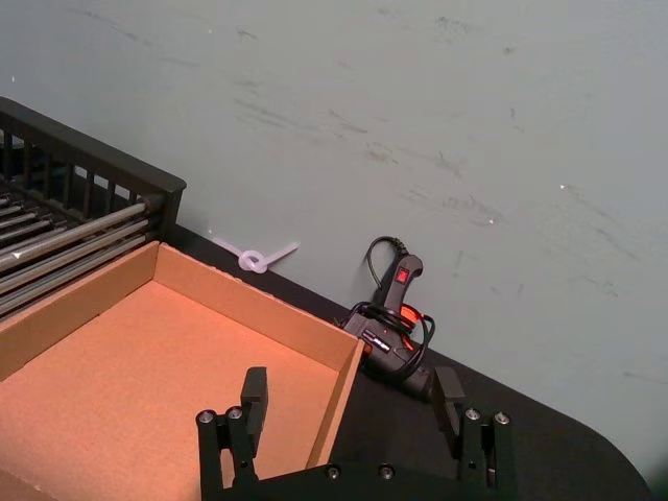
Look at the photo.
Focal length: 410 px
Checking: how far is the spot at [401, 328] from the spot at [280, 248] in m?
approx. 0.162 m
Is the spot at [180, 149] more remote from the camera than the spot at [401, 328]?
yes
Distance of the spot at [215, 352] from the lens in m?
approx. 0.324 m
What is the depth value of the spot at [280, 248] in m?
approx. 0.443 m
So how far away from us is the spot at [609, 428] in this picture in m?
approx. 0.396 m
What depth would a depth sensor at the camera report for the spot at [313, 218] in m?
approx. 0.417 m
